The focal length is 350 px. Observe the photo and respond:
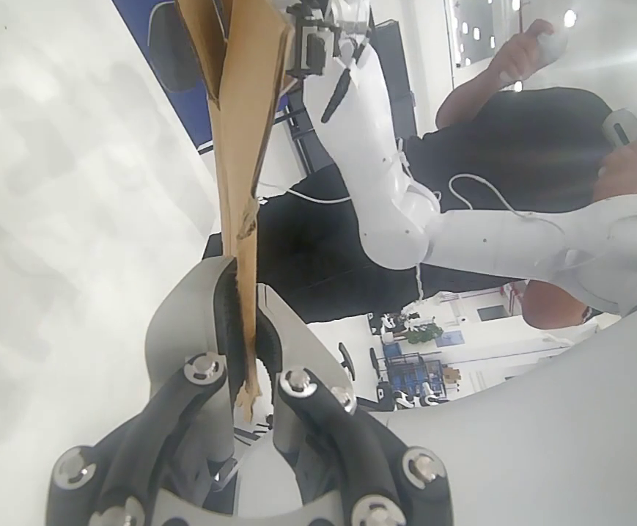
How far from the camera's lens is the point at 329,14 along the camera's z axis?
331mm

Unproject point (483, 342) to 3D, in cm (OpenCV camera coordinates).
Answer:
(280.3, 136.8, 643.8)

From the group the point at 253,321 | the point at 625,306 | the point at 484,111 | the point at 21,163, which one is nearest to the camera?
the point at 253,321

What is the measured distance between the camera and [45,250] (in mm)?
260

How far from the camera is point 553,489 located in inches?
11.42

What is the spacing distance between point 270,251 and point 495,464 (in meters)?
0.700

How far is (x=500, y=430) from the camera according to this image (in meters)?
0.343

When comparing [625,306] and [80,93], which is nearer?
[80,93]

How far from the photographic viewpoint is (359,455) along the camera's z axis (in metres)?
0.072

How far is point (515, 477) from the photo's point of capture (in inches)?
12.09

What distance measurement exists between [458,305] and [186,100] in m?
6.862

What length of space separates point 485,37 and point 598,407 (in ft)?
22.227

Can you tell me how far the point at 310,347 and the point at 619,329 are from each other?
384 mm

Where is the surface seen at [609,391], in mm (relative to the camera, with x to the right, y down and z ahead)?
(245, 108, 318)

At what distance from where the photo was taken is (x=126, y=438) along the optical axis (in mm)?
66

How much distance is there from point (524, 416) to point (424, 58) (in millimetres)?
6307

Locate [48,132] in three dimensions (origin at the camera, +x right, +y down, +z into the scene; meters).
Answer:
(-0.251, -0.126, 0.295)

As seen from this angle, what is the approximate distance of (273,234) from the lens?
931 millimetres

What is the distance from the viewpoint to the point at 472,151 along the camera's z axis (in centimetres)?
80.6

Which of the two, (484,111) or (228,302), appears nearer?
(228,302)

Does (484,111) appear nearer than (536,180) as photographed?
No

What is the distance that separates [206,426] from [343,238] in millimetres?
781

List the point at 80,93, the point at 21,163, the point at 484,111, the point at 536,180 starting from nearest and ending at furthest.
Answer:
the point at 21,163 → the point at 80,93 → the point at 536,180 → the point at 484,111
